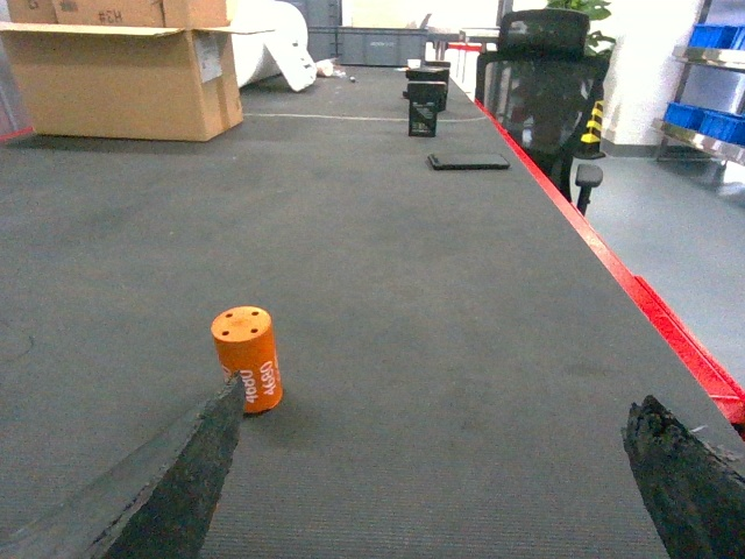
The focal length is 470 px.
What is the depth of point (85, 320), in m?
0.490
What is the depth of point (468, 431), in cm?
37.2
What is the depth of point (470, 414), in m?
0.387
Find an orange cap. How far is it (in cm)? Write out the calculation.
Location: (248, 359)
Edges: (237, 306), (259, 412)
Size in pixels = sqrt((259 - 237)**2 + (412 - 306)**2) = 108 px
Physical size ~ 8.8 cm
Depth = focal length * physical size / size in pixels = 470 * 8.8 / 108 = 38.3 cm
